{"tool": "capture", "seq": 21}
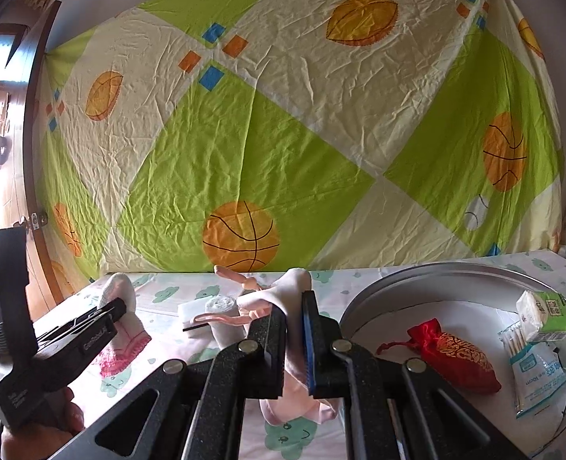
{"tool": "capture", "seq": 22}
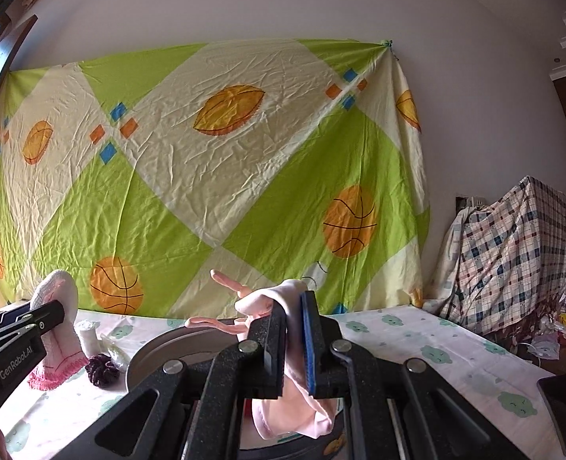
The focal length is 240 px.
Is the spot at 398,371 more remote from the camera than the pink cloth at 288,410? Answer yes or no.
no

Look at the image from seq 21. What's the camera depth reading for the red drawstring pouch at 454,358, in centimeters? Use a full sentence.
The depth of the red drawstring pouch at 454,358 is 13.6 centimeters.

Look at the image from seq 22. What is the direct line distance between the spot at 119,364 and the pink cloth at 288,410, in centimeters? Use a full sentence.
The actual distance between the spot at 119,364 and the pink cloth at 288,410 is close to 29.1 centimeters.

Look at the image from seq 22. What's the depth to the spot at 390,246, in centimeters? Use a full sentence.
The distance between the lens and the spot at 390,246 is 55.0 centimeters.

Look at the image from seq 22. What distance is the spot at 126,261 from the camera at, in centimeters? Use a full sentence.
Looking through the camera, the spot at 126,261 is about 44.4 centimeters away.

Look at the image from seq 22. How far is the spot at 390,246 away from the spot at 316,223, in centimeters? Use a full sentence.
The distance separating the spot at 390,246 and the spot at 316,223 is roughly 19.2 centimeters.

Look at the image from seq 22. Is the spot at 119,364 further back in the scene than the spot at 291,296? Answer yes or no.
yes

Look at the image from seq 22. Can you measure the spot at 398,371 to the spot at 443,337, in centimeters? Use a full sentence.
Measured in 3D, the distance from the spot at 398,371 to the spot at 443,337 is 43.5 centimeters.

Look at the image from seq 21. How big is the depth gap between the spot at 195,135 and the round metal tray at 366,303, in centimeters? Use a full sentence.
Along the depth axis, the spot at 195,135 lies beyond the round metal tray at 366,303 by 15.2 centimeters.

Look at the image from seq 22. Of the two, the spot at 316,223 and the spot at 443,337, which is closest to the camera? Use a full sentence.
In the comparison between the spot at 316,223 and the spot at 443,337, the closer to the camera is the spot at 443,337.

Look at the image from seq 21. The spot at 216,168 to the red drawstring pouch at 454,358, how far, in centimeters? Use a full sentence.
A straight line from the spot at 216,168 to the red drawstring pouch at 454,358 would be 41.5 centimeters long.

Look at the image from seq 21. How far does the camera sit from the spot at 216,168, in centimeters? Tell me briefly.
The scene depth at the spot at 216,168 is 39.8 centimeters.

